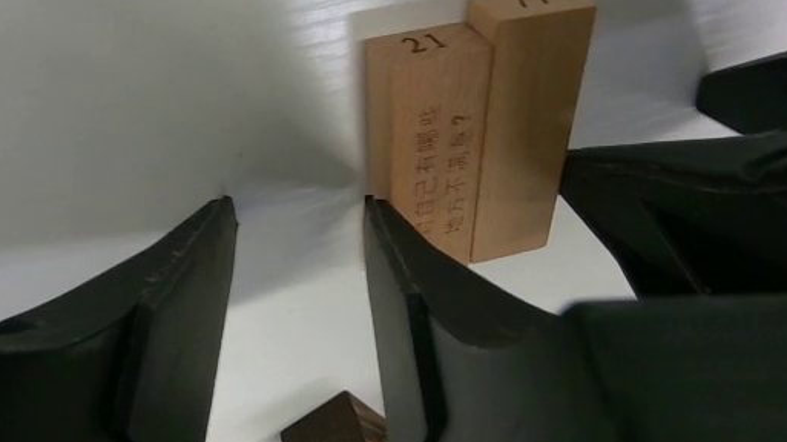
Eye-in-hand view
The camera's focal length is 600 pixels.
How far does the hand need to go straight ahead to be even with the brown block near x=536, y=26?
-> 18 mm
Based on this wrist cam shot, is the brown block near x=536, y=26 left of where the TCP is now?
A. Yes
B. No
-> B
